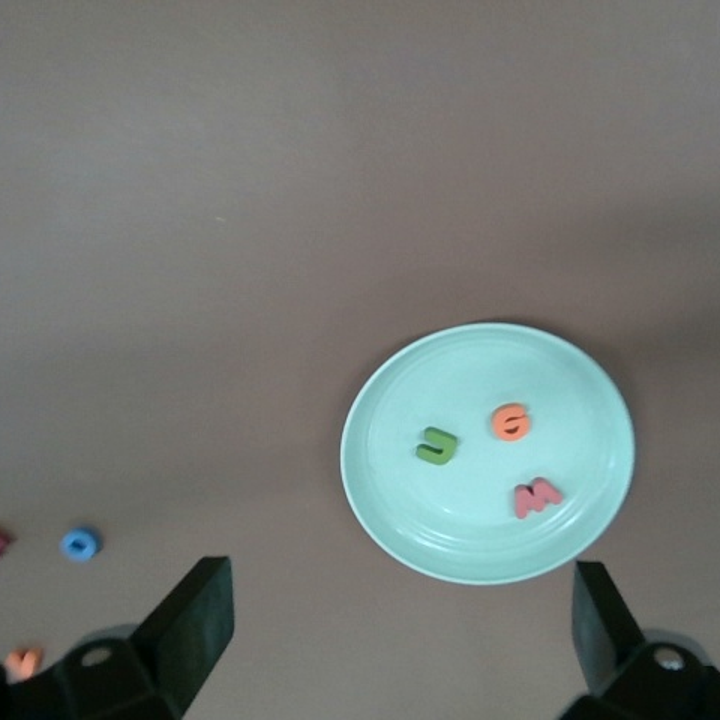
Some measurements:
Should you shift left or right to be lined up with the round pale mint-green plate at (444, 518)? right
What's the approach-axis offset to the round pale mint-green plate from the fingertips? 25.6 cm
